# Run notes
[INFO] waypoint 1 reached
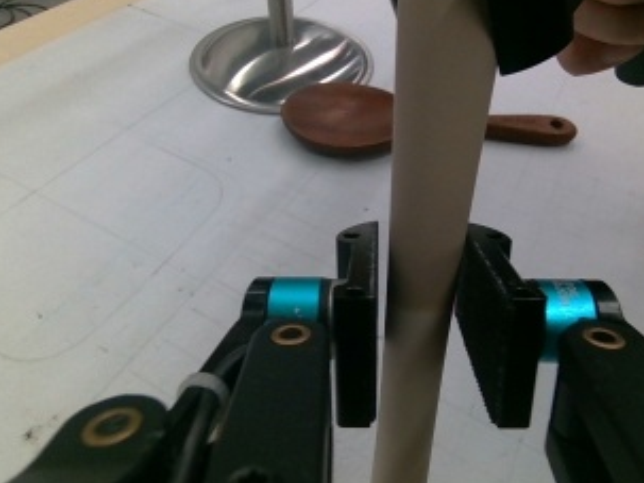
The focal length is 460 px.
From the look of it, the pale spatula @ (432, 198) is 84 mm from the camera.
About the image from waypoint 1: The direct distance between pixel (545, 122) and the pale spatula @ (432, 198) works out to 293 mm.
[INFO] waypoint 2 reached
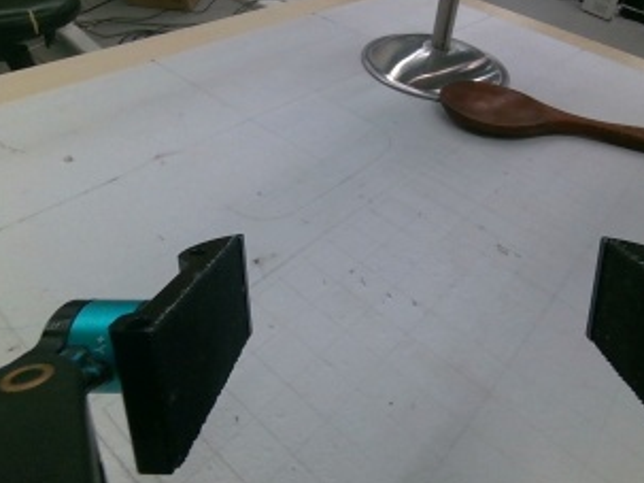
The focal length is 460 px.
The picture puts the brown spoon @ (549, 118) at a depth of 366 mm.
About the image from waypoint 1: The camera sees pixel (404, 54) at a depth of 77 mm.
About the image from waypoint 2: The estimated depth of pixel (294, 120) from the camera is 367 mm.
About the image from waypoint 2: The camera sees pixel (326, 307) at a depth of 241 mm.
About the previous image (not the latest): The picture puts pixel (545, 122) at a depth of 325 mm.
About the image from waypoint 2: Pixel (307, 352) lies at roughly 222 mm from the camera.
